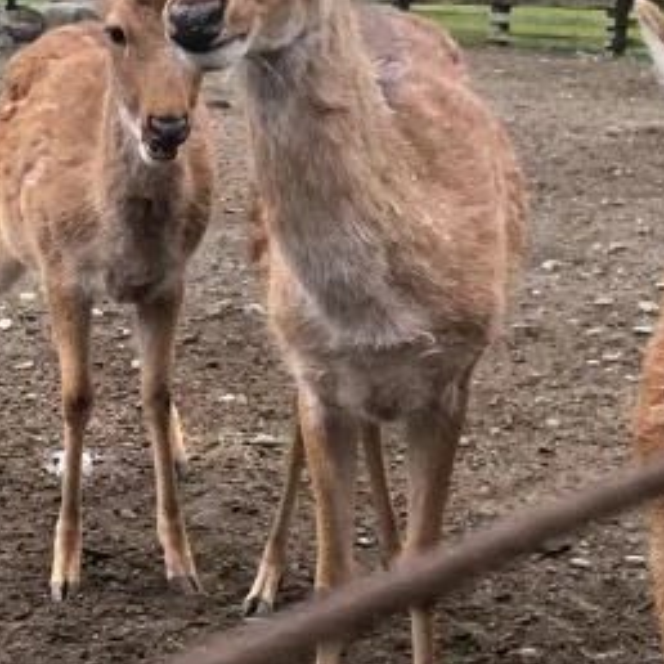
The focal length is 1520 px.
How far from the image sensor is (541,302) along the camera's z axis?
7275mm

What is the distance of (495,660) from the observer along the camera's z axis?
4199 millimetres

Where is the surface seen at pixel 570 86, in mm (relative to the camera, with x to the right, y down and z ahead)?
(2252, -2325, 14521)

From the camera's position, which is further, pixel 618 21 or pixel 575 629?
pixel 618 21

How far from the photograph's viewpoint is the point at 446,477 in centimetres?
371

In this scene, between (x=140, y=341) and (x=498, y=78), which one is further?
(x=498, y=78)

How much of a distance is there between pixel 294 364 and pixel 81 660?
1.13 metres

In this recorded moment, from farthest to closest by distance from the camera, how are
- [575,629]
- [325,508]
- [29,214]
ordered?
1. [29,214]
2. [575,629]
3. [325,508]

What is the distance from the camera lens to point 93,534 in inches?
200

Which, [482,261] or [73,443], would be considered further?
[73,443]

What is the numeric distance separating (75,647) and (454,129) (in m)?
1.80

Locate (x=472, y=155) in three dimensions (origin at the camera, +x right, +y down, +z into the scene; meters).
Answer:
(0.38, -0.48, 4.13)

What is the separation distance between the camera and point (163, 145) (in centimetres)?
447

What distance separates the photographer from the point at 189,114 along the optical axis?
4.56 meters

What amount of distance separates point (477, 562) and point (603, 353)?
5745mm

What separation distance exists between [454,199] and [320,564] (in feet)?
3.23

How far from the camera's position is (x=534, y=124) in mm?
12151

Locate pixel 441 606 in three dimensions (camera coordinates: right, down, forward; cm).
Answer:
(32, 80, 441)

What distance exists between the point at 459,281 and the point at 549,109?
31.6ft

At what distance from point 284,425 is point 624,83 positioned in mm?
9458

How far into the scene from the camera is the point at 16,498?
533 cm

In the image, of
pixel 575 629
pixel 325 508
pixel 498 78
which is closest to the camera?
pixel 325 508

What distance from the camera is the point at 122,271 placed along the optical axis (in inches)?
191
